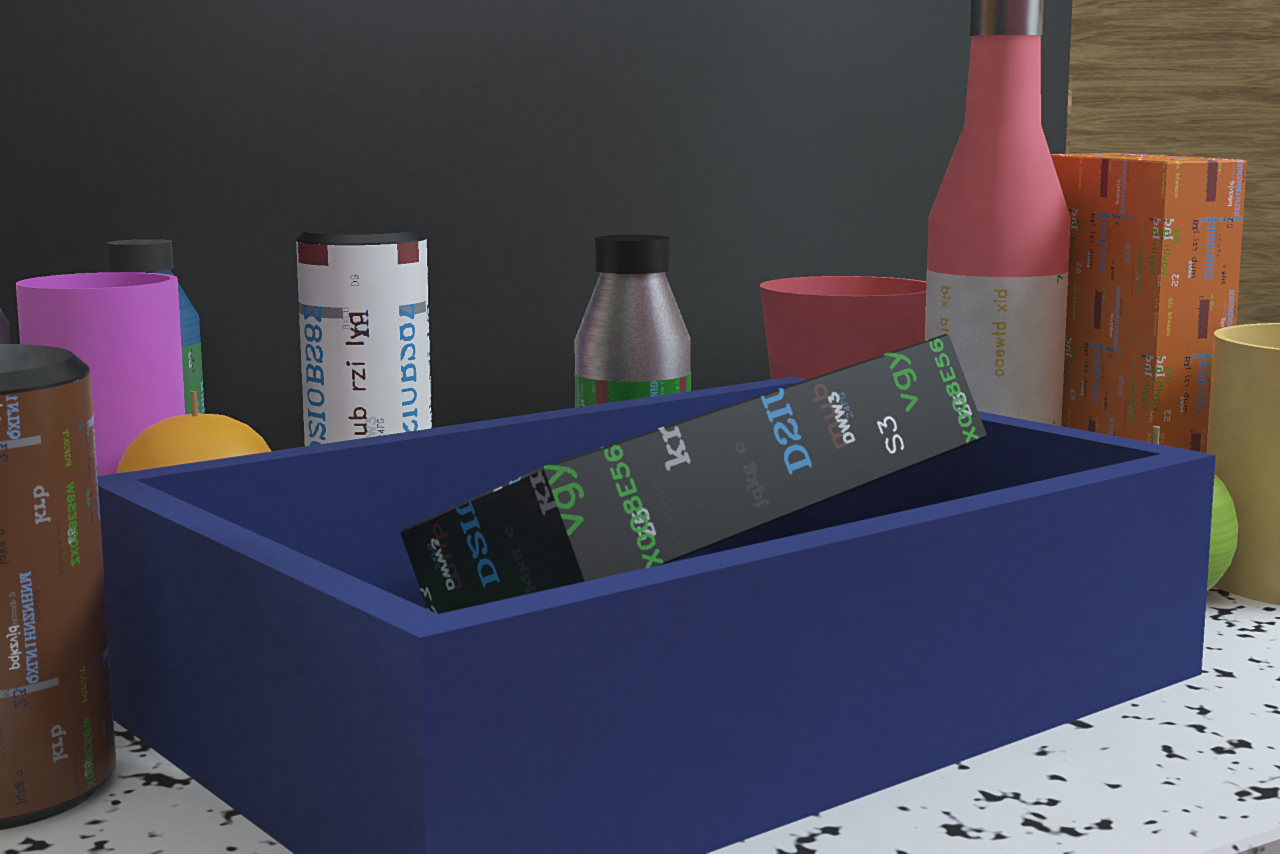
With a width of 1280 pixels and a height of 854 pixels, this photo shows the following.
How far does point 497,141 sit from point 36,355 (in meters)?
0.59

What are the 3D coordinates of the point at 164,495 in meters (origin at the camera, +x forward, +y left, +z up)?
(0.502, 0.140, -0.020)

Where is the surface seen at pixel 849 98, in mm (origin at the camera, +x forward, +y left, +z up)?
(1157, -143, 223)

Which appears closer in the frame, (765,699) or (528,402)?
(765,699)

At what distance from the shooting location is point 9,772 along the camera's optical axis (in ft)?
1.46

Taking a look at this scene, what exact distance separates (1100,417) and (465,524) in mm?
339

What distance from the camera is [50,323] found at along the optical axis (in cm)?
71.2

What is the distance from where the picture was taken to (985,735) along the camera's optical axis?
1.641 ft

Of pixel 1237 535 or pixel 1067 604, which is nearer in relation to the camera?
pixel 1067 604

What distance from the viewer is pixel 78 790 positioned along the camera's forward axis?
0.46 metres

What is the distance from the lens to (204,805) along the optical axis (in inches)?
18.35

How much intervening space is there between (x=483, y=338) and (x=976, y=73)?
1.371 feet

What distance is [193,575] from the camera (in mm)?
466

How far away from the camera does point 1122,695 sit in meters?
0.54

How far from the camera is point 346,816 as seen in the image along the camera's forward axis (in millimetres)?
410

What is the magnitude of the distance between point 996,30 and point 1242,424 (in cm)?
19.2

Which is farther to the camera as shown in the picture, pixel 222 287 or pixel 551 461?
pixel 222 287
